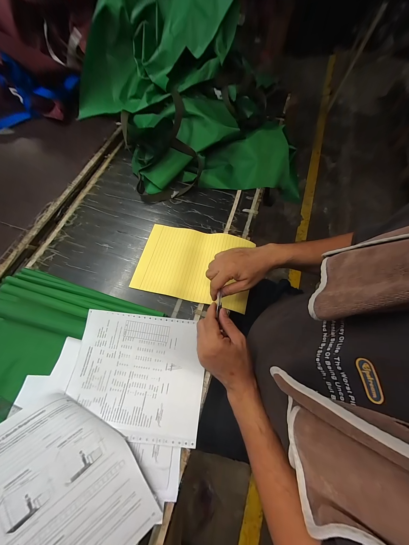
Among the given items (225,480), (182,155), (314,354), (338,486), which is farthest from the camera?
(225,480)

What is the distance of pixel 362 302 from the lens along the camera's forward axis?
18.1 cm

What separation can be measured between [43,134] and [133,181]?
512mm

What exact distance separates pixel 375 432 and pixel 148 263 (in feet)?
1.701

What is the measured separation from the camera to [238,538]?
0.845 meters

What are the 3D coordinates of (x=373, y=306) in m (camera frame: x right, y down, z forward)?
(0.153, 0.031, 0.176)

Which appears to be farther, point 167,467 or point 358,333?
point 167,467

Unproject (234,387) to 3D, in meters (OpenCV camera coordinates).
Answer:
(0.048, 0.189, 0.318)

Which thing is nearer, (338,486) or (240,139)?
(338,486)

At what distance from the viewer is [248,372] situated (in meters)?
0.317

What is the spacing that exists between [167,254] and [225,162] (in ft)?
1.330

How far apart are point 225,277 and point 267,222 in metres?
1.228

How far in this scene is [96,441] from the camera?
345 mm

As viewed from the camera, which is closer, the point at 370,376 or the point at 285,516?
the point at 370,376

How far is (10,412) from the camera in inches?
15.48

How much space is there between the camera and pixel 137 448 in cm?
37.1

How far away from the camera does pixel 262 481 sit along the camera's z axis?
0.270 meters

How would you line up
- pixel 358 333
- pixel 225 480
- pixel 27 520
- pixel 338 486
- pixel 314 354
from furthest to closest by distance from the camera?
1. pixel 225 480
2. pixel 27 520
3. pixel 314 354
4. pixel 358 333
5. pixel 338 486

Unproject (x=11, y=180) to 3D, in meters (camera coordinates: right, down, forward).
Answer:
(-0.741, -0.355, 0.743)

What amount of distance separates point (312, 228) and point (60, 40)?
1.641 meters

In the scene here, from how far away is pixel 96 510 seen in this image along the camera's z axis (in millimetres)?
310

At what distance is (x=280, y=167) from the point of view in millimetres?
718

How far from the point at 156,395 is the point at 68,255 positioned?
46.4 centimetres
